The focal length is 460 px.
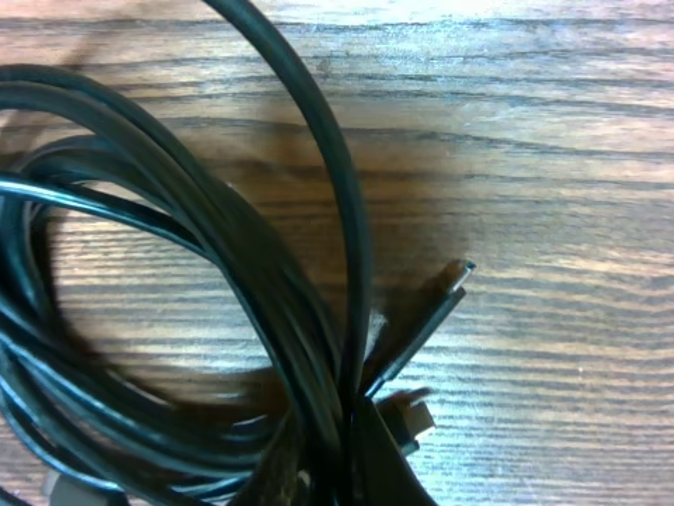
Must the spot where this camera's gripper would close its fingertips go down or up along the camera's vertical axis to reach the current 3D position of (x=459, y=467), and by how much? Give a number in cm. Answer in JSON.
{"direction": "down", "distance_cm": 2.7}

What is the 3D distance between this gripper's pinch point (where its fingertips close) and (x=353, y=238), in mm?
39

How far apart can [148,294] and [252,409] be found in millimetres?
43

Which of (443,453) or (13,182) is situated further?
(443,453)

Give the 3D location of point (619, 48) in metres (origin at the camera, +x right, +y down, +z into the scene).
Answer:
(0.064, -0.046, 0.100)

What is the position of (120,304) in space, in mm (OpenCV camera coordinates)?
(-58, 14, 123)

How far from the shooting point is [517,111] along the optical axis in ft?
0.34

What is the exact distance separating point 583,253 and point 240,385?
97 millimetres

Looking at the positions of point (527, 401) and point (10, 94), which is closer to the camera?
point (10, 94)

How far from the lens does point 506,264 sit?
0.11 meters

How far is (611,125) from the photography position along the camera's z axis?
10.4 cm

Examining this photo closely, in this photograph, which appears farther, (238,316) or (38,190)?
(238,316)

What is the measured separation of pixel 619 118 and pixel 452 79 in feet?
0.13

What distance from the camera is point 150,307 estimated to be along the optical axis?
12.3 centimetres

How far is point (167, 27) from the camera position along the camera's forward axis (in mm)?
105

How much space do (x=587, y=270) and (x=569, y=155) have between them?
30mm

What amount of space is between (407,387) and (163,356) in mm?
68

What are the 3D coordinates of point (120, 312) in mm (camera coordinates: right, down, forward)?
(-59, 16, 124)

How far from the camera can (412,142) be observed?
108mm

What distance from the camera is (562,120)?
0.10 m

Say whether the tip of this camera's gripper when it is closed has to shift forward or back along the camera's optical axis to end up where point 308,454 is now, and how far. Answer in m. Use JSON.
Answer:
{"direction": "back", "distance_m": 0.026}

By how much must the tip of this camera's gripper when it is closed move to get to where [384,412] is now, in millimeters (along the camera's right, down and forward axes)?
(11, 9, 30)

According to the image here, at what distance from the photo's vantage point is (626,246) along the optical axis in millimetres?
111

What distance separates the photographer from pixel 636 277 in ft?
0.37

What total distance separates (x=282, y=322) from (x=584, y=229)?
7.7 cm
